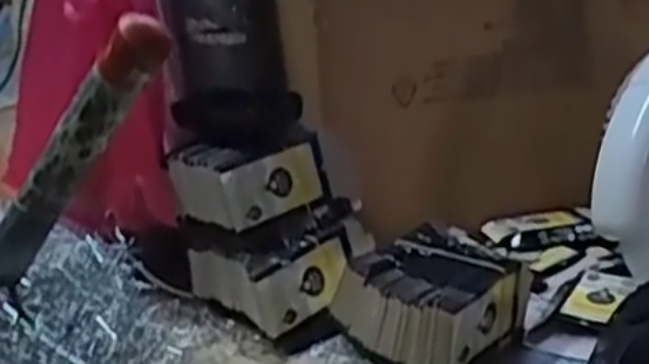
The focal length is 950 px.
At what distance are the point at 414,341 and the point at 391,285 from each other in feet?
0.159

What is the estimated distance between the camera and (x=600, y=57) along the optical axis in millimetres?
908

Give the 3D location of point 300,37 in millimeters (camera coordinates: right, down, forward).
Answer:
(-22, -130, 862)

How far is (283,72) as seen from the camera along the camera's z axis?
86.4 cm

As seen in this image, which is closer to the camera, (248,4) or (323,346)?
(323,346)

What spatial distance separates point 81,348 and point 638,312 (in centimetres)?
34.7

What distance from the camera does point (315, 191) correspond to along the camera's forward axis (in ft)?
2.461

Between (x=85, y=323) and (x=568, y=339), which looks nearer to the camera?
(x=85, y=323)

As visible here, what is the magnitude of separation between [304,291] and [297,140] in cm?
11.7

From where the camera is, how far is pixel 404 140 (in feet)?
3.026

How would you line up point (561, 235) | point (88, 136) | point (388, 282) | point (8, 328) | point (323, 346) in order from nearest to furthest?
1. point (88, 136)
2. point (8, 328)
3. point (388, 282)
4. point (323, 346)
5. point (561, 235)

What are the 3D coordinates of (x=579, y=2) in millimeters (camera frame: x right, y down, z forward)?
(227, -160, 837)

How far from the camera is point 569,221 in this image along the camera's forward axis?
2.915 ft

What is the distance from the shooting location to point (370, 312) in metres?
0.662

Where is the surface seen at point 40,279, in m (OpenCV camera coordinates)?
(-0.181, 0.062, 0.621)

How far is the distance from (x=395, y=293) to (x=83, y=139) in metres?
0.253

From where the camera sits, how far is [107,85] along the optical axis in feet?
1.471

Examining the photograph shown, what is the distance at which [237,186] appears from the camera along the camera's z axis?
0.707 metres

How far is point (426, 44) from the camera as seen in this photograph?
82.7 centimetres

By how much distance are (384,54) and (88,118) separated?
43.4cm

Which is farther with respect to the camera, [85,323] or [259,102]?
[259,102]

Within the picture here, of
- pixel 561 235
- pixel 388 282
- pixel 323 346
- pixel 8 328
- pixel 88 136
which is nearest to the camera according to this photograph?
pixel 88 136

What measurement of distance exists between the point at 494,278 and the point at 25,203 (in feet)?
1.028
